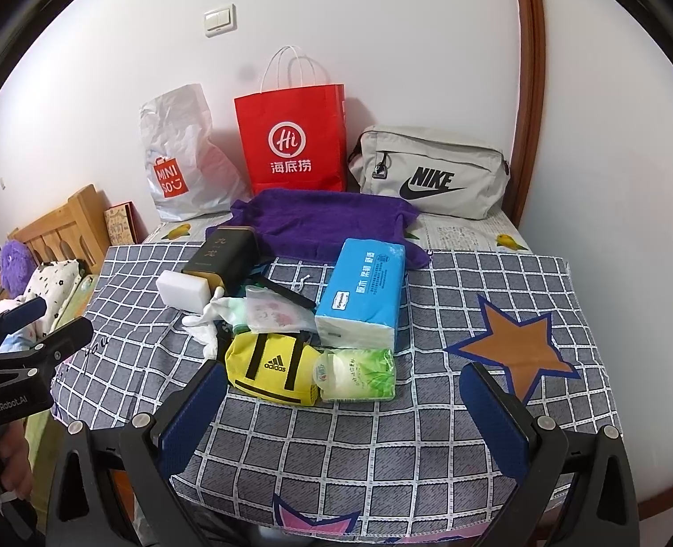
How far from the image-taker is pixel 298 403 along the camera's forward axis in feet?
0.853

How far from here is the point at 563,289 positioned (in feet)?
1.174

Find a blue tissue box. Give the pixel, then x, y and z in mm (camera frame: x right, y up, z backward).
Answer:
(360, 289), at (28, -18, -312)

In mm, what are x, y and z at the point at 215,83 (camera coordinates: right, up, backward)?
(-327, 516, -553)

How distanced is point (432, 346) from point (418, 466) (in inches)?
5.78

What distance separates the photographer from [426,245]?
1.584ft

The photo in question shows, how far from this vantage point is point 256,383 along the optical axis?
0.893ft

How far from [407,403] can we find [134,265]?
0.586 m

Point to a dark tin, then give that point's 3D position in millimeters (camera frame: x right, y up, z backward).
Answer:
[223, 257], at (-165, 24, -375)

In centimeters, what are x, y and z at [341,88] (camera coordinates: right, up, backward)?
(0.8, 42.0, -51.7)

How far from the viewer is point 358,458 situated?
21.0 cm

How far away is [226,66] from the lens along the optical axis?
0.525 meters

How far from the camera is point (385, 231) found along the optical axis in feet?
1.643

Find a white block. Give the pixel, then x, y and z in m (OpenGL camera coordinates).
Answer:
(183, 289), at (-0.217, -0.020, -0.344)

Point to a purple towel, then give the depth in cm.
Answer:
[320,218], 56.2 cm

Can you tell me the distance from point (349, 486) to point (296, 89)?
25.38 inches

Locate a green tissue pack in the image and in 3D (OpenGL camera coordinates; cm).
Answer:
[356, 375], at (2.0, -10.3, -26.4)

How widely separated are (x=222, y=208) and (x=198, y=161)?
0.448 feet

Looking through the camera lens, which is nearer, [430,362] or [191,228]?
[430,362]

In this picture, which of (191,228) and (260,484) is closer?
(260,484)

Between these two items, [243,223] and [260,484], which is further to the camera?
[243,223]

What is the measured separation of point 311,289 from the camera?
40.4cm
